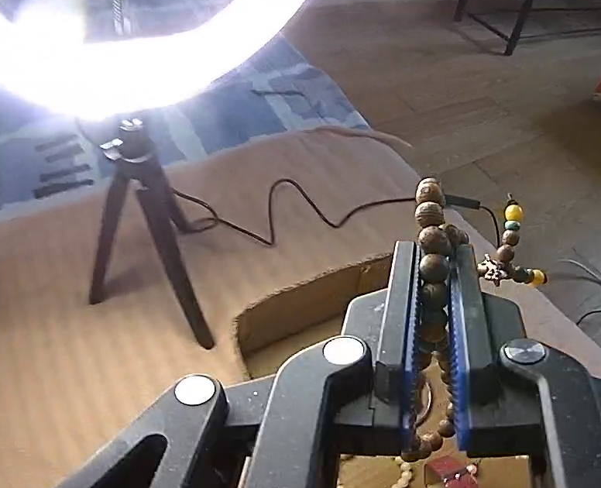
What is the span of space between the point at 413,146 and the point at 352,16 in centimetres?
80.9

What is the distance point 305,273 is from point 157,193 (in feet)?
0.603

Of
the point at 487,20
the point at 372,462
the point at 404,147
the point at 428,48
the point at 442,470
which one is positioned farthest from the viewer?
the point at 487,20

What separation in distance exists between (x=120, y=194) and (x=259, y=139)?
285 millimetres

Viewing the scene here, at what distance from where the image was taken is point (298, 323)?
416mm

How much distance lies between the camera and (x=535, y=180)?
1116 millimetres

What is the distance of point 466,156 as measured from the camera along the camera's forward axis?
1.163 metres

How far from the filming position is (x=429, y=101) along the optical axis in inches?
51.98

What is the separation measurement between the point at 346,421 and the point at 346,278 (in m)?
0.338

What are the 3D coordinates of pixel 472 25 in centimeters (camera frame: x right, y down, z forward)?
(70.0, -90.6, 174.2)

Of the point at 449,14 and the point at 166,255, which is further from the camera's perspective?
the point at 449,14

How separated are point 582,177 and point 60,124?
1.236m

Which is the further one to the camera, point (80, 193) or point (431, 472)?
point (80, 193)

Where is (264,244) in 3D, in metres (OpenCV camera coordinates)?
(-0.038, 0.001, 0.498)

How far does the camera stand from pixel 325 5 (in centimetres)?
172.0

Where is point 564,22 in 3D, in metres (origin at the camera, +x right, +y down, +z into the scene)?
(1.303, -1.090, 1.929)

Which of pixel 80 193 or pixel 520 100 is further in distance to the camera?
pixel 520 100

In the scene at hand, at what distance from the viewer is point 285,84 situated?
0.721 m

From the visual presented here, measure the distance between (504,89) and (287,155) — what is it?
114.4 cm

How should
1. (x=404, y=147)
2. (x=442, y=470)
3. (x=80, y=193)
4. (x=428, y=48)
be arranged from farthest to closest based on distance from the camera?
(x=428, y=48), (x=404, y=147), (x=80, y=193), (x=442, y=470)

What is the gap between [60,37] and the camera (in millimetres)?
237

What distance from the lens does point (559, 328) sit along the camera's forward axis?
0.453 meters

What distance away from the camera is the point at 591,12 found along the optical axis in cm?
214.6
